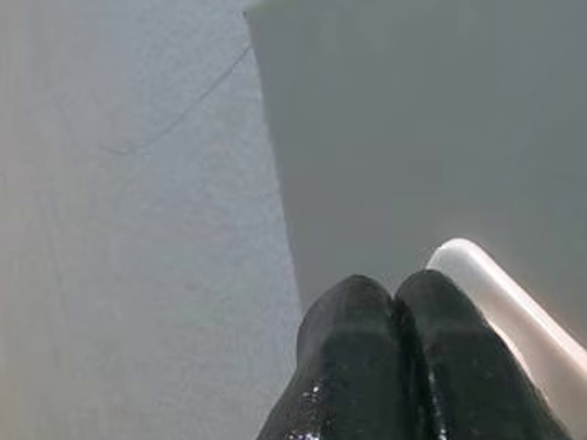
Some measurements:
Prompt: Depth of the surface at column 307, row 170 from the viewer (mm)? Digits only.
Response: 157

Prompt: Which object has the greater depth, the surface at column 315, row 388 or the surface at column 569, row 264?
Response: surface at column 569, row 264

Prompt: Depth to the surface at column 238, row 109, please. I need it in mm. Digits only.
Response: 186

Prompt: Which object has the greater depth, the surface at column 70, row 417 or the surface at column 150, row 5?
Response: surface at column 70, row 417

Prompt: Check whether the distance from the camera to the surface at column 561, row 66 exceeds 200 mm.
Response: no

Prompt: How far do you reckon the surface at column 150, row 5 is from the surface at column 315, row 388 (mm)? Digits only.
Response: 189

